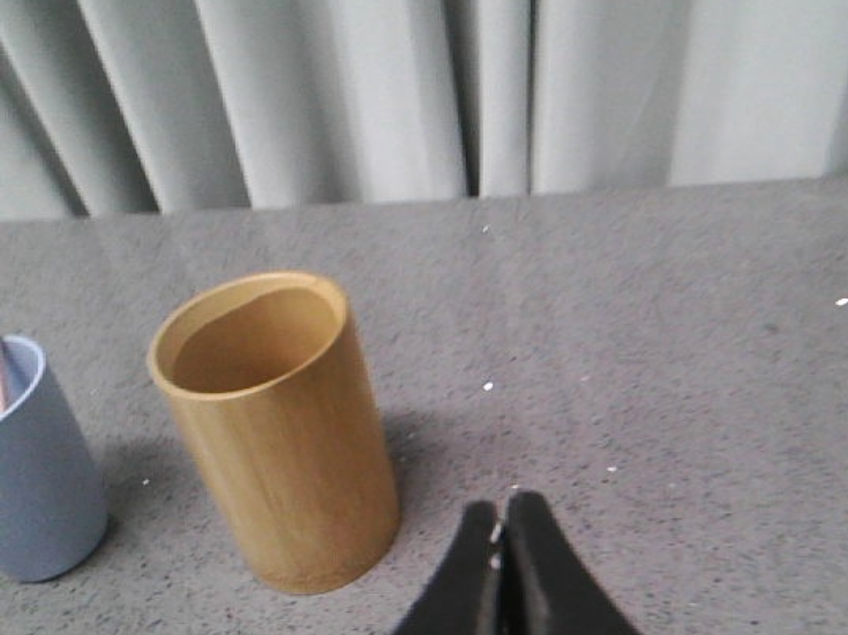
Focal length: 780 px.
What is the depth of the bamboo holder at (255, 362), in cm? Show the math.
Real size ≈ 14.7 cm
Edges: (223, 284), (365, 570)
Size in pixels = √((365 − 223)² + (570 − 284)²) = 319 px
Depth = focal length × real size / size in pixels = 780 × 14.7 / 319 = 35.9 cm
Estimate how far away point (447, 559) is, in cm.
9.3
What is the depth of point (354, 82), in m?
0.61
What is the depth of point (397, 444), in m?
0.44
